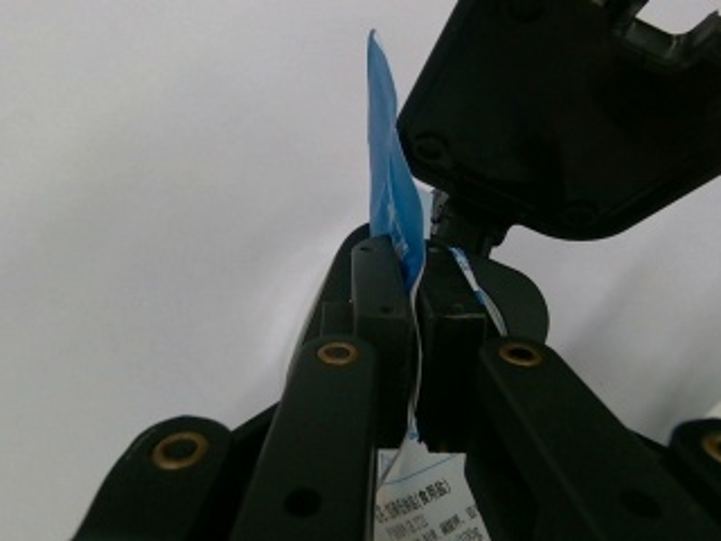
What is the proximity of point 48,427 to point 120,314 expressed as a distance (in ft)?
0.179

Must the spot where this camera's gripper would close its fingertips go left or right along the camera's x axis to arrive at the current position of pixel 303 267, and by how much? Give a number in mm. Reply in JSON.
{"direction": "left", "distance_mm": 35}

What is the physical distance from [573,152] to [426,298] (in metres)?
0.064

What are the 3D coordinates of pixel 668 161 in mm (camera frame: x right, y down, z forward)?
(72, -26, 115)

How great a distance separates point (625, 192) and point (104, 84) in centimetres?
22.5

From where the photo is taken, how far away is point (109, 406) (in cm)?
20.8

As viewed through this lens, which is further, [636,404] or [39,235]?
[636,404]

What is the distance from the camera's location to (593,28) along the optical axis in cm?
9.6

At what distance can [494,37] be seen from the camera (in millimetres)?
103

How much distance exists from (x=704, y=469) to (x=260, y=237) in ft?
0.647

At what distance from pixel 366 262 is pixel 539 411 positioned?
5.0cm

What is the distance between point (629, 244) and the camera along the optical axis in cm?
26.3

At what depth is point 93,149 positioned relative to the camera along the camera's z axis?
222 millimetres

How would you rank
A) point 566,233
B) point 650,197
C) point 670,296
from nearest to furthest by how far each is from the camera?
point 650,197
point 566,233
point 670,296

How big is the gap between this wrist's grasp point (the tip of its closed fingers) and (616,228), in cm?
7.4

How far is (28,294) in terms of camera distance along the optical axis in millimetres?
208

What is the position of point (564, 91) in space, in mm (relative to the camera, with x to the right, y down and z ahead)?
(45, -40, 109)

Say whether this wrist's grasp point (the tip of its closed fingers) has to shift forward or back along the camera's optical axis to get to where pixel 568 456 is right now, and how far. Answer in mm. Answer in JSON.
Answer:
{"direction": "back", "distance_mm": 56}

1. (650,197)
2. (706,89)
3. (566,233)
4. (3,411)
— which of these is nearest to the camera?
(706,89)

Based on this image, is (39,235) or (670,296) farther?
(670,296)

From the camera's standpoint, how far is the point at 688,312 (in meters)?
0.264

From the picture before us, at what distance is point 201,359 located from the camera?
0.217 meters

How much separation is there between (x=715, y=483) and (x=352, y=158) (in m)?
0.209

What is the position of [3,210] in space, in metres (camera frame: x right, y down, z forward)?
(-0.158, -0.027, 0.212)

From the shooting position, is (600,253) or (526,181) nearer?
(526,181)

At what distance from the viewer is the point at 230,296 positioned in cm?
22.3

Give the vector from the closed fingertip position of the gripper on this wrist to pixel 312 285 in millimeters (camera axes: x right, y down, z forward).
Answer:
(-30, 5, 119)
